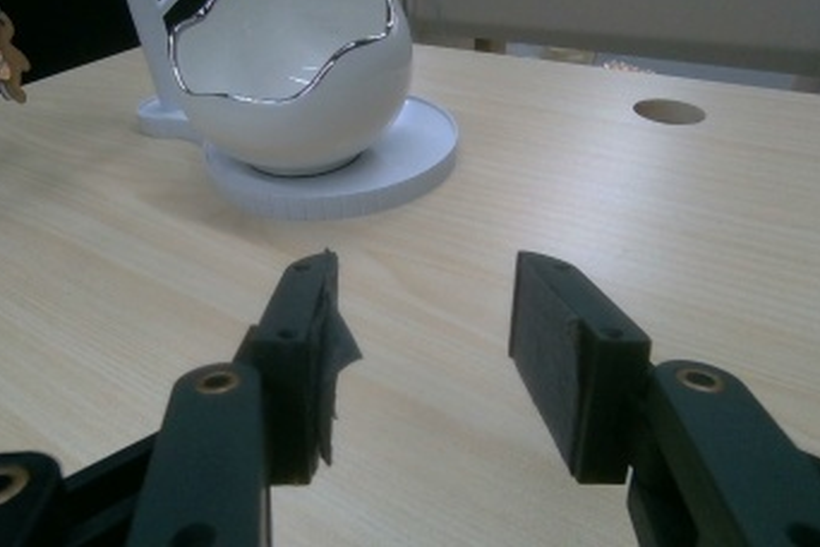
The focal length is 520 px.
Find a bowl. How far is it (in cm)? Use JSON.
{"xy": [291, 49], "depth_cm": 33.7}
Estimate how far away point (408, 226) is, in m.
0.285
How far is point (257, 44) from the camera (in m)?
0.328
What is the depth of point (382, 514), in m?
0.163
